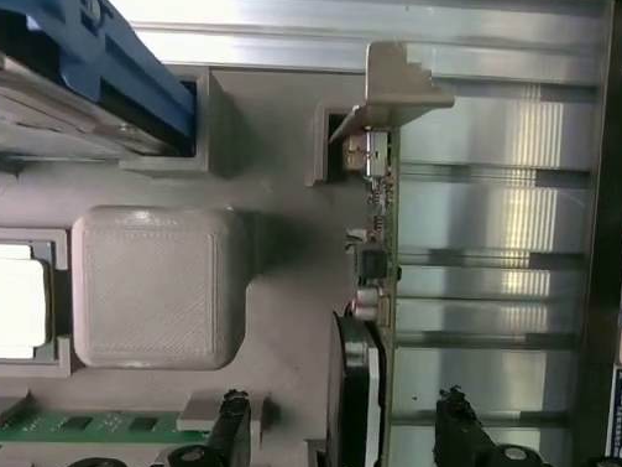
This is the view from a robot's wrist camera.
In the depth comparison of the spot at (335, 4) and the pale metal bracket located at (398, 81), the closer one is the pale metal bracket located at (398, 81).
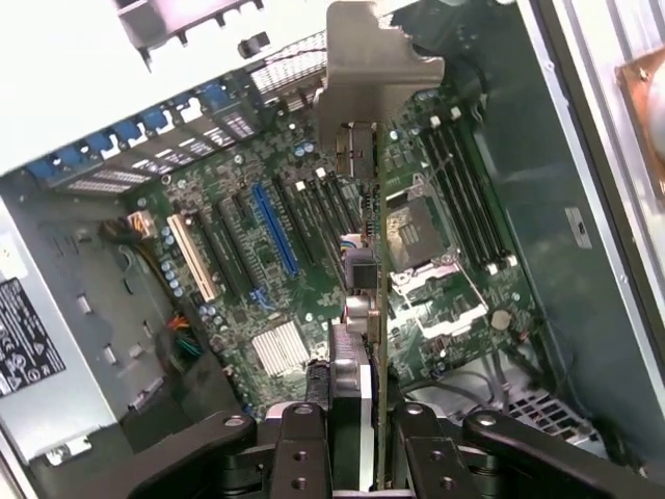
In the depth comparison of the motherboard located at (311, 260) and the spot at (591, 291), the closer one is the spot at (591, 291).
